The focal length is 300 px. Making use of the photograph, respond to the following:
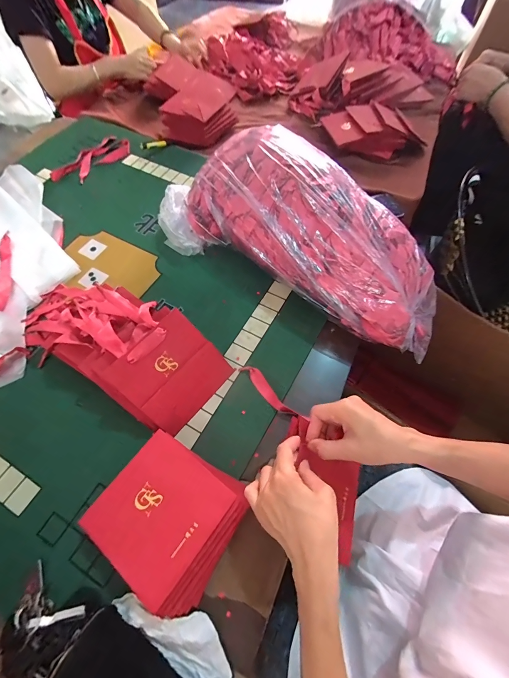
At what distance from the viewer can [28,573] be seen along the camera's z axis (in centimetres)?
36.9

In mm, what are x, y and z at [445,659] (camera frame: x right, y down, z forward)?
(165, 277, 261)

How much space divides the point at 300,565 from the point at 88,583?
273 mm

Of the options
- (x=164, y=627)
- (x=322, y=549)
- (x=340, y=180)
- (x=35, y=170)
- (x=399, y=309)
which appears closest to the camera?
(x=322, y=549)

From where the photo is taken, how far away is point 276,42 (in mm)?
1067

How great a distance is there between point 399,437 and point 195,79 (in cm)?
111.8

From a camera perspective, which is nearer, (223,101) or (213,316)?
(213,316)

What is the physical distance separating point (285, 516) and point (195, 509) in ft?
0.413

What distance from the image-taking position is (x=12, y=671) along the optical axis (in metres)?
0.324

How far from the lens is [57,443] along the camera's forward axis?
1.490ft

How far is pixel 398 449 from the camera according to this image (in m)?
0.340

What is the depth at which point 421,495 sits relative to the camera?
1.633 feet

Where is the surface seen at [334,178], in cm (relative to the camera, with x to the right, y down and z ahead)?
(13.6, -27.0, 50.9)

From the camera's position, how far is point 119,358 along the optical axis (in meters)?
0.421

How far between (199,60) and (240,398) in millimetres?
1153

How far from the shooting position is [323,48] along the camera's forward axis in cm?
100.7

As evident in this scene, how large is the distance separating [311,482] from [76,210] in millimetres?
723

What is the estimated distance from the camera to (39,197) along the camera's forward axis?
67.7 centimetres

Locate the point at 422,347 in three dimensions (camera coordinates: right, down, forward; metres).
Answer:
(0.300, 0.016, 0.541)

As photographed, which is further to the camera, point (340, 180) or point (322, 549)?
point (340, 180)

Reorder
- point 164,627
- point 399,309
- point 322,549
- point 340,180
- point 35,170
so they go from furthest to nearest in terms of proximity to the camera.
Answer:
point 35,170, point 340,180, point 399,309, point 164,627, point 322,549

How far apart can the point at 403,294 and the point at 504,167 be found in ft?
1.917

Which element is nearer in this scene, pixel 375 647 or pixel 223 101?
pixel 375 647
